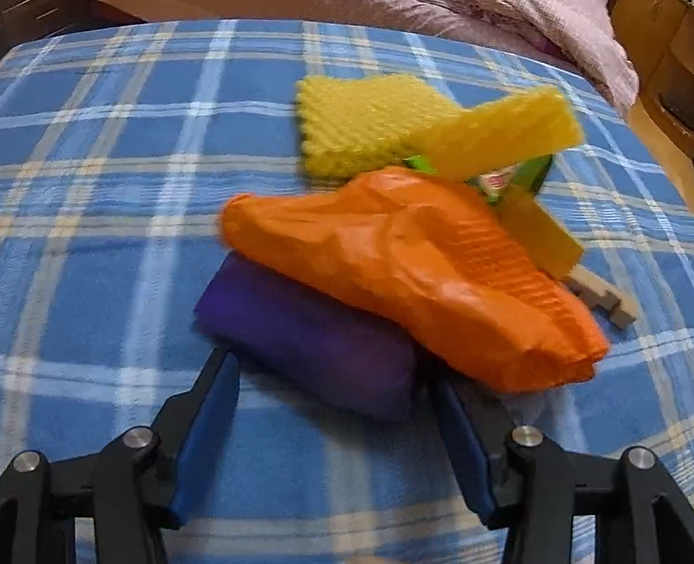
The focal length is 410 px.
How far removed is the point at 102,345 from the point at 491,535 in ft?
0.471

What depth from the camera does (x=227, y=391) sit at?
107 millimetres

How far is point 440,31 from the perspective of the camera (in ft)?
2.240

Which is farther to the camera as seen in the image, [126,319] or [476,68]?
[476,68]

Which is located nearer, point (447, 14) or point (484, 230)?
point (484, 230)

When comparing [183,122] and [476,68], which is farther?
[476,68]

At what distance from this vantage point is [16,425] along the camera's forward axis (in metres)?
0.097

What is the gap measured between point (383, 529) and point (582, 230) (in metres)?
0.178

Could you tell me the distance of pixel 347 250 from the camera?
4.16 inches

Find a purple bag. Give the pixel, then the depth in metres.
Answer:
[309,346], 0.112 metres

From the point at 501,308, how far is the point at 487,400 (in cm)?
2.4

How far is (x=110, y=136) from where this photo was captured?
0.572 feet

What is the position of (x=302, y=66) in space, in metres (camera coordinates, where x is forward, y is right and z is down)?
(0.237, -0.028, -0.139)

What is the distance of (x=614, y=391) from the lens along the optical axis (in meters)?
0.143

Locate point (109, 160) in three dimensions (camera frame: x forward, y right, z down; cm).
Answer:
(16.6, -11.4, -5.7)

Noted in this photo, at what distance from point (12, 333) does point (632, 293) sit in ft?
0.919

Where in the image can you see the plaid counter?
[44,213]

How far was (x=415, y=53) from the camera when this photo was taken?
0.911 feet

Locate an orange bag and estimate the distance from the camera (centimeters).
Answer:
(408,266), 10.3 centimeters

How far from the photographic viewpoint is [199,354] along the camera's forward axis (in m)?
0.127
